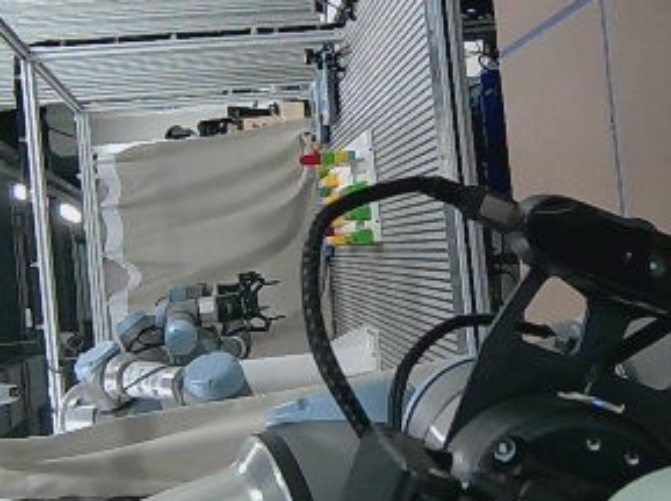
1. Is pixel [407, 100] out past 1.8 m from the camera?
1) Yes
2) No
1
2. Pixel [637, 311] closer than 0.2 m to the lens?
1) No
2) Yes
1
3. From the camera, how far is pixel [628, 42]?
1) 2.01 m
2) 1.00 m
2
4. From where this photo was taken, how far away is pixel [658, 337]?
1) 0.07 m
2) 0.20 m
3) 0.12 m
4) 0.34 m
4
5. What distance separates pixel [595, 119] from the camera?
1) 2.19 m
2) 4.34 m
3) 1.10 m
3
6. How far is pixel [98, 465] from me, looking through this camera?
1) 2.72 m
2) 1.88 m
2
